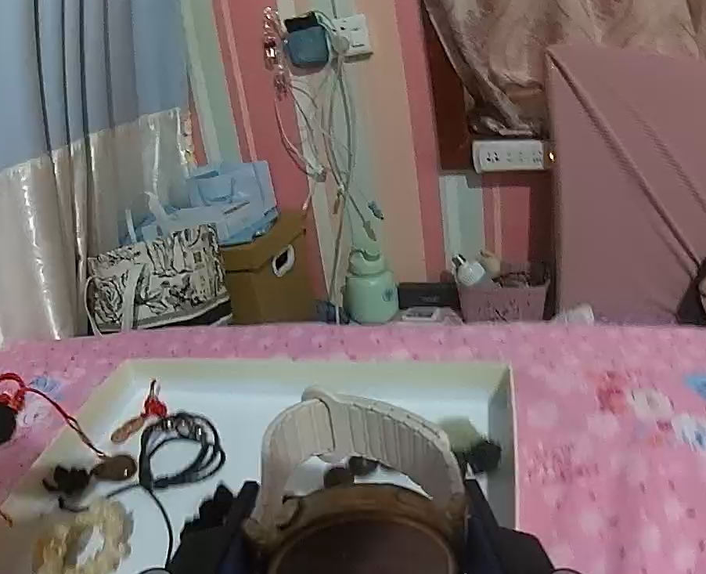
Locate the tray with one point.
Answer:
(502, 398)

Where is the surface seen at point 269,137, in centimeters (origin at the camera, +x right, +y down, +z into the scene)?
(-18.5, -34.1, 104.6)

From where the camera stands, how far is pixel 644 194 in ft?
2.586

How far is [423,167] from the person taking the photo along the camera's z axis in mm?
1005

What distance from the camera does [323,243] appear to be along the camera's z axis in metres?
1.126

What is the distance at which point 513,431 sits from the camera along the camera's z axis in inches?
10.28

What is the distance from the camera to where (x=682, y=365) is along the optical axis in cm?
32.3

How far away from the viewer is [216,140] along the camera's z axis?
107.3cm

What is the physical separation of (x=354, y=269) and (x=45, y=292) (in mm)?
634

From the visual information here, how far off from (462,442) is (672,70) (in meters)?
0.891

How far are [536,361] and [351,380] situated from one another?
0.480 ft

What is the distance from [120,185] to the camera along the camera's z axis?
0.889 m

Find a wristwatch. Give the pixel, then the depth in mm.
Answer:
(365,571), 89 mm

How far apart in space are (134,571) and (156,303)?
572 millimetres

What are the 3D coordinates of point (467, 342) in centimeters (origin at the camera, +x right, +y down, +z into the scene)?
(9.6, 4.5, 39.6)

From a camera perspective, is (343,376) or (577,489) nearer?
(577,489)

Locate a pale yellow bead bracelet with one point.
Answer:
(83, 555)

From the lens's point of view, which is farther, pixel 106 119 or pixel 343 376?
pixel 106 119

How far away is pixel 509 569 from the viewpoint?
7.2 cm

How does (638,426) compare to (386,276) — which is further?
(386,276)
